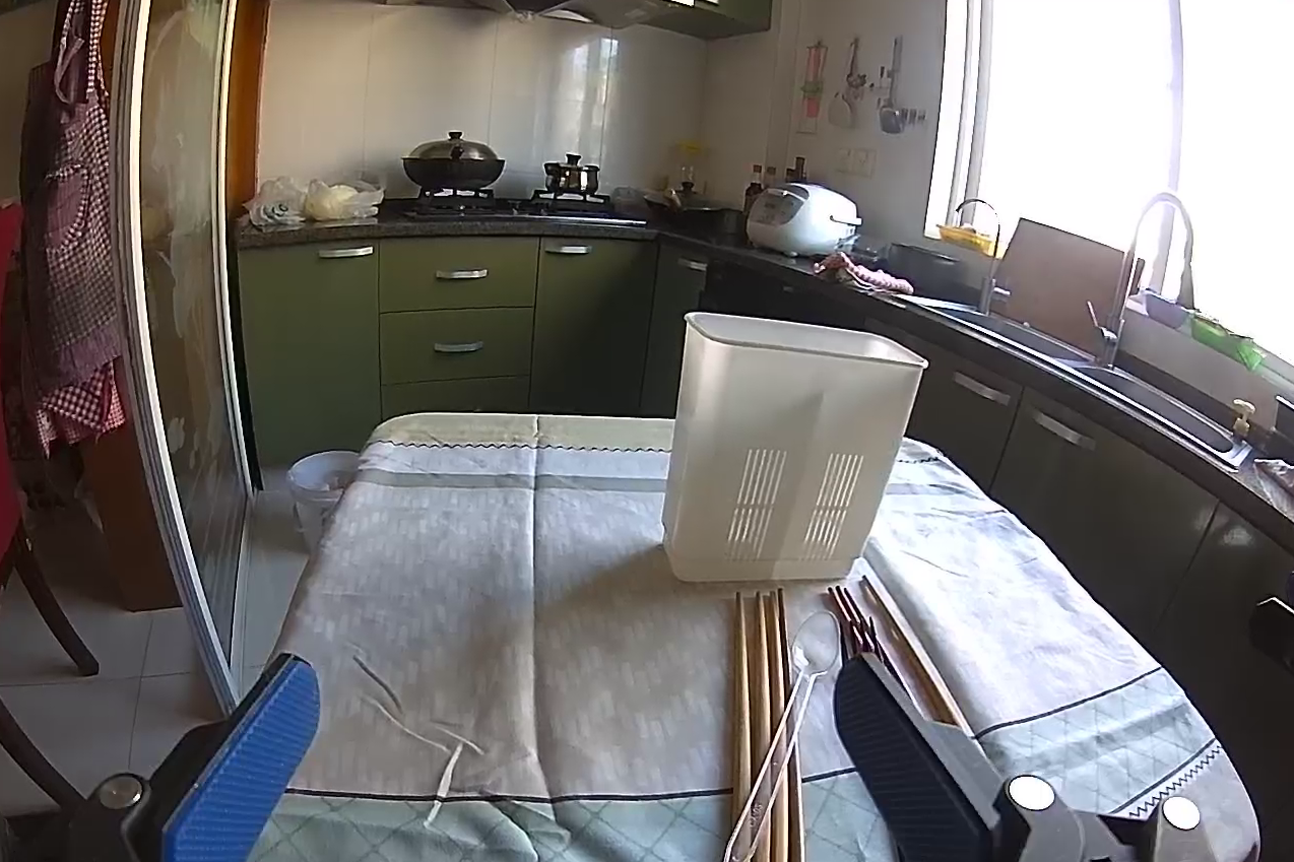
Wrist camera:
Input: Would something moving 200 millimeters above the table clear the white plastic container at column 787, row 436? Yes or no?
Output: yes
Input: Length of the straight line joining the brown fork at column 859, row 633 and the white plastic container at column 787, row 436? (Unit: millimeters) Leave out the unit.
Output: 131
